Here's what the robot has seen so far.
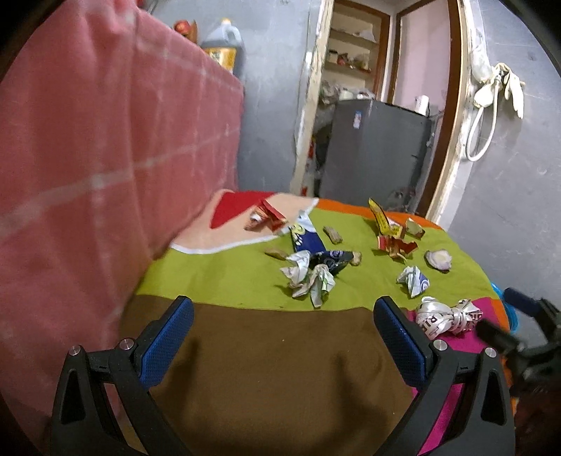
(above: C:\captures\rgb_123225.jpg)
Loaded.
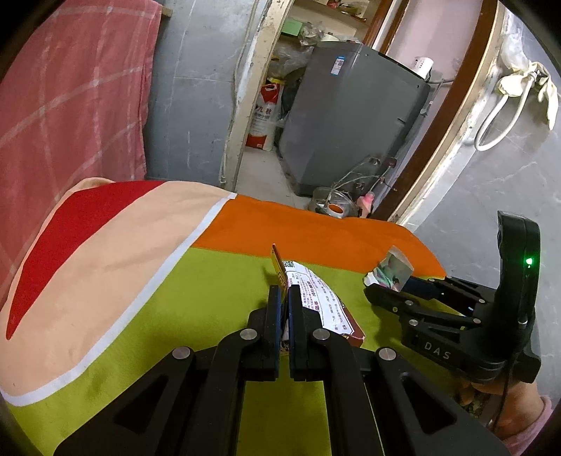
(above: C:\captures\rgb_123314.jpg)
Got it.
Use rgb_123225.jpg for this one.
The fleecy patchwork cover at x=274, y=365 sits 12.8 cm from the camera.
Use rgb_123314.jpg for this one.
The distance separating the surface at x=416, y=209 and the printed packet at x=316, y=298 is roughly 85.8 cm.
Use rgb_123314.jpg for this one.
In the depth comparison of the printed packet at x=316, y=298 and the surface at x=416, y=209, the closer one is the printed packet at x=316, y=298.
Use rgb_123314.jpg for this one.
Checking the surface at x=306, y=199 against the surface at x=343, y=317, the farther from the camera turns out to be the surface at x=306, y=199.
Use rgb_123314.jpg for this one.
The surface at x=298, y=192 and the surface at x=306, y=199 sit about 6.0 cm from each other.
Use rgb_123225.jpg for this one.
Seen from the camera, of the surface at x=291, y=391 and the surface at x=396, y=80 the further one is the surface at x=396, y=80.
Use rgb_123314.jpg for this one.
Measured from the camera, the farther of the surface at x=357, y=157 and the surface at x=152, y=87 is the surface at x=357, y=157.
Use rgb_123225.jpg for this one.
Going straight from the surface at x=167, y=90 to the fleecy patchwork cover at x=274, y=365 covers 24.4 cm.
